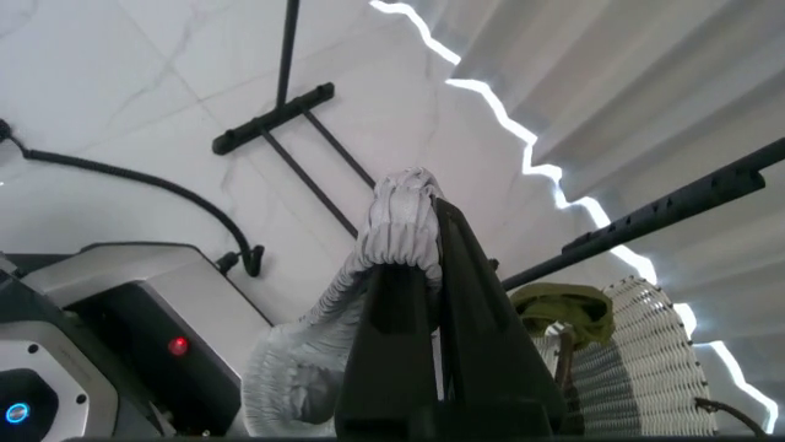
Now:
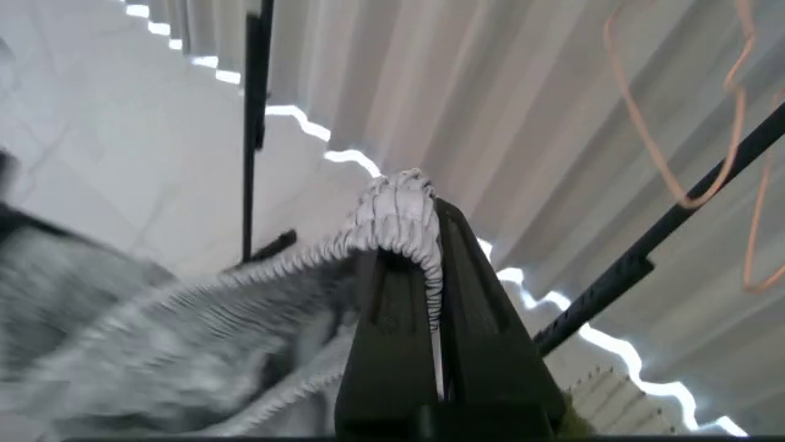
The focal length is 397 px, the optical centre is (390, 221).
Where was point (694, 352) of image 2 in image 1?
[716, 281]
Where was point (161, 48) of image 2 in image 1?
out of view
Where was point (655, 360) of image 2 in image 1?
[671, 280]
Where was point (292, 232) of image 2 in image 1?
[330, 85]
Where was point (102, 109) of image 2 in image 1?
out of view
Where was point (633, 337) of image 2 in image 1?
[657, 255]
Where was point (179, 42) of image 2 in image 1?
out of view
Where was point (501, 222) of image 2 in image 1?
[555, 113]
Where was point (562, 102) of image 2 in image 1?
out of view
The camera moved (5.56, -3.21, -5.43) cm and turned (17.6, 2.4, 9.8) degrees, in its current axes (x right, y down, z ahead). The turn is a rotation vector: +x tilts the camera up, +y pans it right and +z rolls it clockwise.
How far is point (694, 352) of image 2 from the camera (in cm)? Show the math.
Match in image 1: (716, 281)
Lens distortion: small
Without the rotation = (716, 281) rotated by (-17.6, -2.4, -9.8) degrees = (728, 350)
Disparity in x = 728 - 694 = 34 px
Pixels from centre = 728 - 390 = 338 px
Depth = (focal length * move right - pixels from centre * move ahead) / disparity = (397 * 5.56 - 338 * (-5.43)) / 34 = (2207.32 - (-1835.34)) / 34 = 4042.66 / 34 = 118.9 cm
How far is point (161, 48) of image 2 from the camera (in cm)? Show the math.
Match in image 1: out of view, so can't triangulate
Depth ~ 188.5 cm
